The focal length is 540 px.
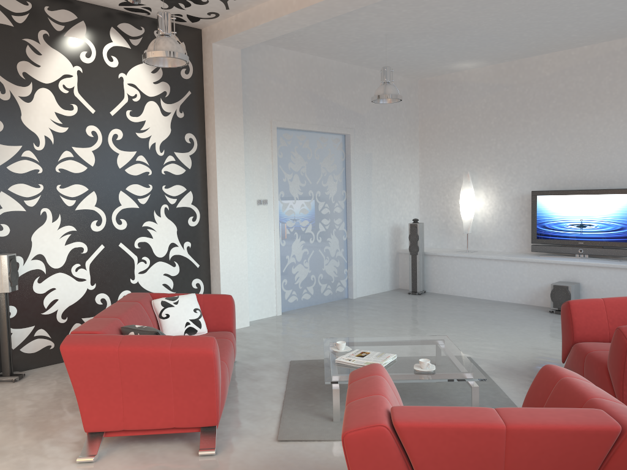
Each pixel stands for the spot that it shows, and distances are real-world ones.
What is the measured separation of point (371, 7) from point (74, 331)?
14.0 feet

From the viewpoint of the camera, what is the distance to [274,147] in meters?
7.02

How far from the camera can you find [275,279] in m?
7.14

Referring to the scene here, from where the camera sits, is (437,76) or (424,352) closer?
(424,352)

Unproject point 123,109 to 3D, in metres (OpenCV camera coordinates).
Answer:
(-1.96, -1.30, 5.62)

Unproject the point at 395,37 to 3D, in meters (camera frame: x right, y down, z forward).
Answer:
(1.01, -2.45, 6.73)

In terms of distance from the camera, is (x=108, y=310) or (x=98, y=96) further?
(x=98, y=96)

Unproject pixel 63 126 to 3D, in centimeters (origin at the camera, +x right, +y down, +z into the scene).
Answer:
(-239, -103, 520)

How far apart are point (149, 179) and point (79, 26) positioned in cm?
162

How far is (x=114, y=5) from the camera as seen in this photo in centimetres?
540

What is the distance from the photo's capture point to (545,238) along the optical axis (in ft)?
25.0

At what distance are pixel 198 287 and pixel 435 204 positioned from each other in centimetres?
457

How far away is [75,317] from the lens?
534cm

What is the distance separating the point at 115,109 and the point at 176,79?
0.83 m

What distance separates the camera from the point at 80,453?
3354 mm

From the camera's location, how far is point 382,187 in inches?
341

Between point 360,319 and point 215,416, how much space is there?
368 centimetres

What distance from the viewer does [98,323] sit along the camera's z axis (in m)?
3.64

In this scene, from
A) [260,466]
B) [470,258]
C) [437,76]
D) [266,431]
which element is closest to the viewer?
[260,466]

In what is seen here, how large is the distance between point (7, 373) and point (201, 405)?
2.43 metres

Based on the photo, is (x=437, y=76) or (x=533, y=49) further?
(x=437, y=76)

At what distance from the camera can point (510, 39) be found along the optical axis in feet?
22.7

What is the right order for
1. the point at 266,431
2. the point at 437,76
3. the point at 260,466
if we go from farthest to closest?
the point at 437,76, the point at 266,431, the point at 260,466
